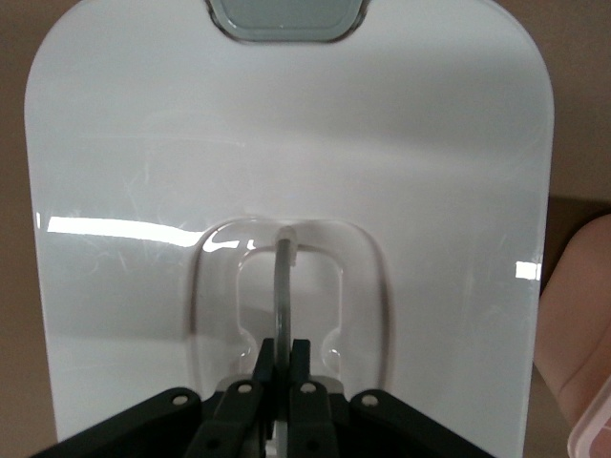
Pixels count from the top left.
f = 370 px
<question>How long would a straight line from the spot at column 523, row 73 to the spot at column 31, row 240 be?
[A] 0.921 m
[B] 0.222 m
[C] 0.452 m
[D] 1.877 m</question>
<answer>[C]</answer>
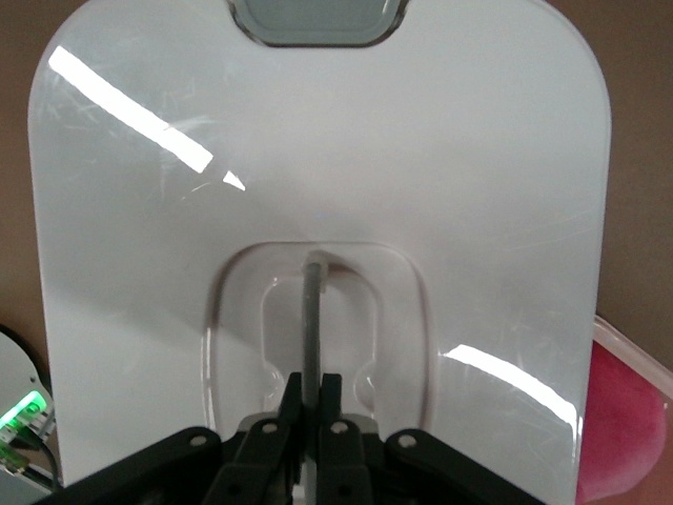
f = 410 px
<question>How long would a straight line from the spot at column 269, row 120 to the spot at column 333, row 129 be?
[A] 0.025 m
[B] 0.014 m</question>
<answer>[A]</answer>
